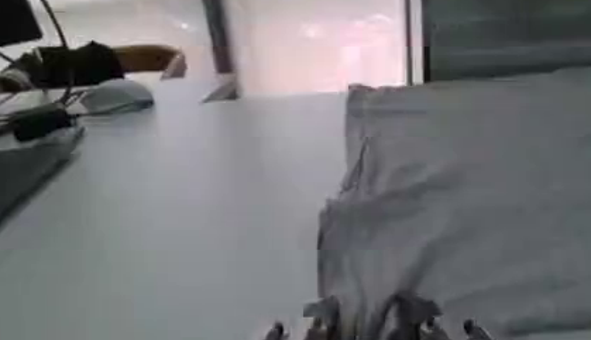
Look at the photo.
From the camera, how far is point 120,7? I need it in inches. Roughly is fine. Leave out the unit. 73
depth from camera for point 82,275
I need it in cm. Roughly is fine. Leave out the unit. 30
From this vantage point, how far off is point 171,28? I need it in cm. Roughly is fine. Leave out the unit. 185
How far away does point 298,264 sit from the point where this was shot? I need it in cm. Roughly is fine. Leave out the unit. 27
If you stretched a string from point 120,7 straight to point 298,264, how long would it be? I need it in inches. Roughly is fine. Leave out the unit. 72
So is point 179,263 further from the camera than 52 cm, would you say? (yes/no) No
